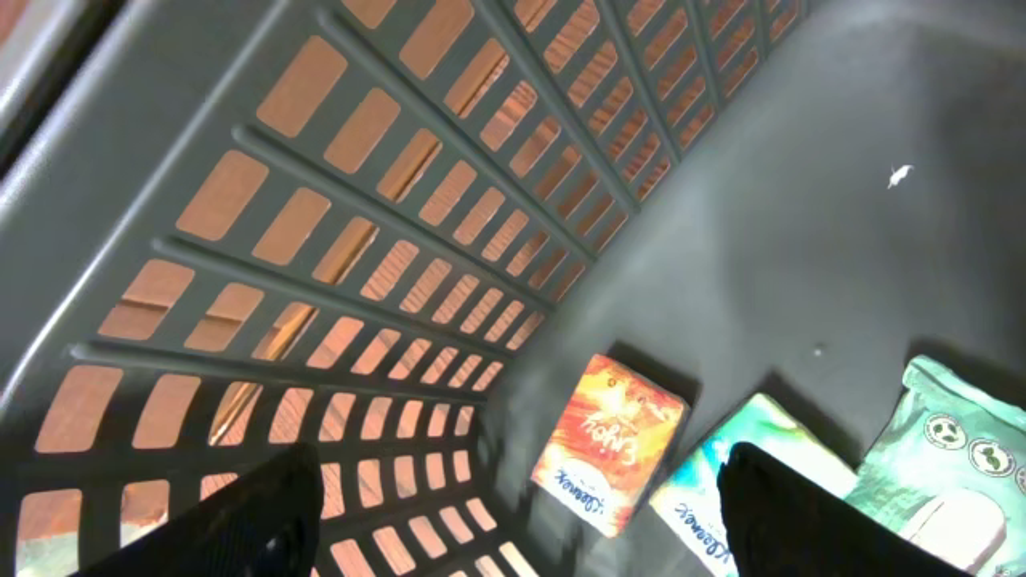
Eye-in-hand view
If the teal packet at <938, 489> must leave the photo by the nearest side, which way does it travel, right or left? Right
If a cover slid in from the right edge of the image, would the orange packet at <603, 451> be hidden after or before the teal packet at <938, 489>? After
